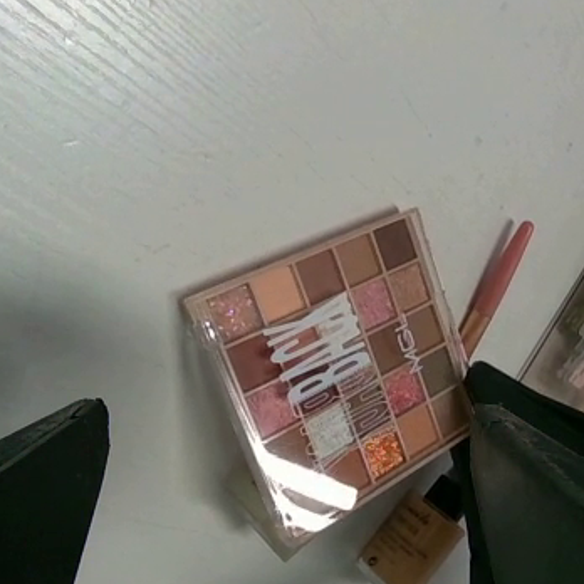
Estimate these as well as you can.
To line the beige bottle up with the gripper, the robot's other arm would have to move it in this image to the left.
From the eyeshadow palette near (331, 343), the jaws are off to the left as seen in the photo.
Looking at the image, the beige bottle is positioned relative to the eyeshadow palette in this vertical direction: down.
